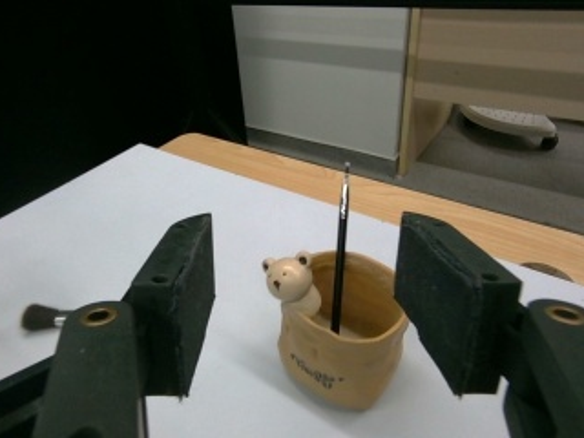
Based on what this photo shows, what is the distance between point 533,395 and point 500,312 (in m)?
0.01

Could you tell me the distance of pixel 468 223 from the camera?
0.43m

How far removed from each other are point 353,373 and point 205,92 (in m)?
1.40

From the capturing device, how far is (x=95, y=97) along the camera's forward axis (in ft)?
3.80

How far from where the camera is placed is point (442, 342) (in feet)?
0.27

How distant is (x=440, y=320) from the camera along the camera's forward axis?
0.08 m

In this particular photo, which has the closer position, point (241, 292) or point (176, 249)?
point (176, 249)

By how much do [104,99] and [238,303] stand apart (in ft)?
3.58

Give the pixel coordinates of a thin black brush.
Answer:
(340, 249)

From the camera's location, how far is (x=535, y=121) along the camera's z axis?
1.65 m

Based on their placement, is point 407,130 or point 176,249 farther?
point 407,130

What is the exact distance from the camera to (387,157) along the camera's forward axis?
158.0 centimetres

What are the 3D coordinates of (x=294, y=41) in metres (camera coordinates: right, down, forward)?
(0.009, -0.664, 1.477)

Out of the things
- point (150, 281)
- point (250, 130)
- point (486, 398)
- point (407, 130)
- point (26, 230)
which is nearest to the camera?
point (150, 281)

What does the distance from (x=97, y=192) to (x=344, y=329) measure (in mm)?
372

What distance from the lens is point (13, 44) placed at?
93.8 centimetres

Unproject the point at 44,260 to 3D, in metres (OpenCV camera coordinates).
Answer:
(-0.259, 0.043, 0.402)

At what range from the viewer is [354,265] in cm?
26.7
